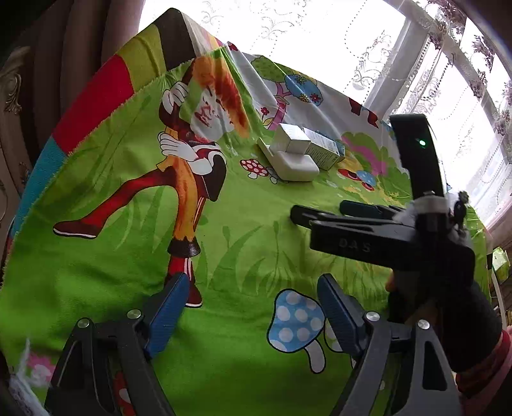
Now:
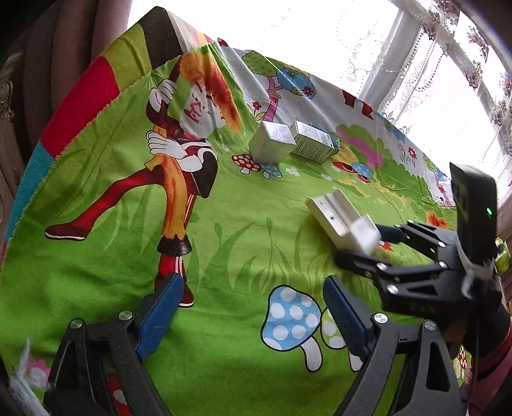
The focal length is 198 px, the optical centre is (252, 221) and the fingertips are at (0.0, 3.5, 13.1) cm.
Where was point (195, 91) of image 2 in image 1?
[205, 95]
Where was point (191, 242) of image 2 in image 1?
[200, 244]
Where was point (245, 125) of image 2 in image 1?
[254, 130]
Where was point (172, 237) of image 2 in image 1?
[182, 239]
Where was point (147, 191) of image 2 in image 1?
[158, 192]
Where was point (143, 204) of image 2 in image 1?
[155, 204]
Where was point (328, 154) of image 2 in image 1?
[334, 161]
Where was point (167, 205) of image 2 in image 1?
[178, 207]
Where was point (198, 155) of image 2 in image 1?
[208, 158]
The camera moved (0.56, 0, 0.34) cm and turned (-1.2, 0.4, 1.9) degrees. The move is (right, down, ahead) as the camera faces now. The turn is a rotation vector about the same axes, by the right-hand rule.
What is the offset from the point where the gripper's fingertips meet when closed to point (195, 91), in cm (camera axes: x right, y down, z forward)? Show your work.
Match in image 1: (205, 95)
Lens distortion: too large to triangulate
Depth by eye ≈ 16.6 cm
Right of the camera ≈ -5.9 cm
Down from the camera ≈ -13.5 cm
Offset = (right, down, depth) - fingertips = (-5.9, -13.5, 16.6) - (0.0, 3.5, 13.1) = (-5.9, -17.0, 3.5) cm
Would the fingertips close on that exact spot? no
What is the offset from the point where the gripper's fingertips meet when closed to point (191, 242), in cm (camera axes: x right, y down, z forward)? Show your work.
Match in image 1: (200, 244)
Lens distortion: small
With the camera's turn undone = (200, 244) rotated by (1.2, -0.4, -1.9) degrees = (199, 242)
Parallax in x = 199 - 191 = 8 px, too small to triangulate
Depth by eye ≈ 14.1 cm
Right of the camera ≈ -4.5 cm
Down from the camera ≈ 1.6 cm
Offset = (right, down, depth) - fingertips = (-4.5, 1.6, 14.1) - (0.0, 3.5, 13.1) = (-4.5, -1.9, 1.0) cm
Would the fingertips close on that exact spot? no
